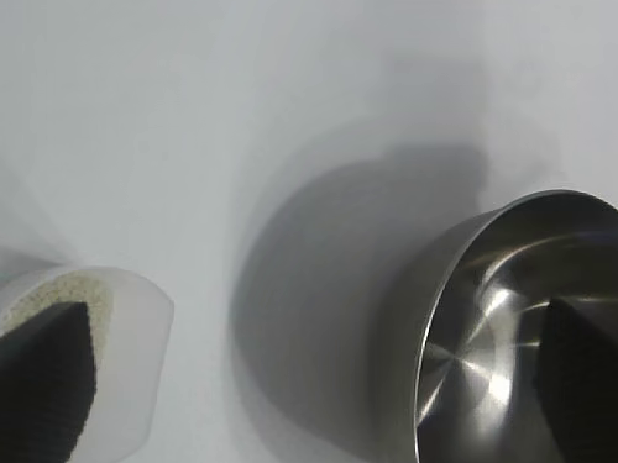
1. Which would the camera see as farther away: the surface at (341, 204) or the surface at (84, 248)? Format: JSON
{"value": "surface at (341, 204)"}
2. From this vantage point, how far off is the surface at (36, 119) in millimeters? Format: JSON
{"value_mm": 300}
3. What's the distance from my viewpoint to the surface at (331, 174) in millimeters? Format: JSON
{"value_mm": 386}
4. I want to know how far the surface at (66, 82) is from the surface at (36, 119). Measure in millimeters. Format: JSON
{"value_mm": 23}
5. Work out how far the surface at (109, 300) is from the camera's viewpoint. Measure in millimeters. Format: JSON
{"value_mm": 270}
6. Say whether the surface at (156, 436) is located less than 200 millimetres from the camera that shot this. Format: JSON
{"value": false}
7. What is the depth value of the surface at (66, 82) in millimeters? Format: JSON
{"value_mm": 307}
